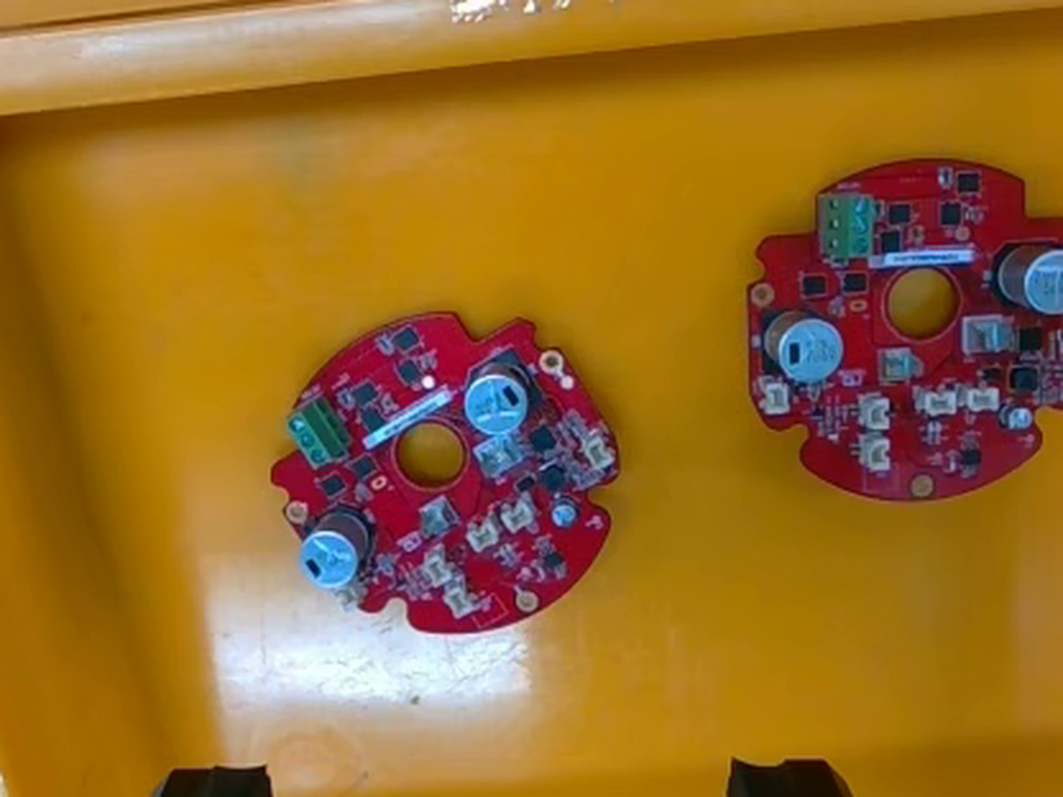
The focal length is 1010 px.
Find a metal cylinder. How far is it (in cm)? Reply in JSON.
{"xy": [1028, 277], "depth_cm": 24.6}
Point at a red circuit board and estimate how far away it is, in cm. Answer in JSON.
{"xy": [972, 402], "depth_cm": 26.0}
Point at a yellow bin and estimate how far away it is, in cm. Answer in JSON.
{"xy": [159, 254], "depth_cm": 26.7}
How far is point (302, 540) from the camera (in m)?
0.281
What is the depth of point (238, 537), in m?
0.294
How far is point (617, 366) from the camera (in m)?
0.275
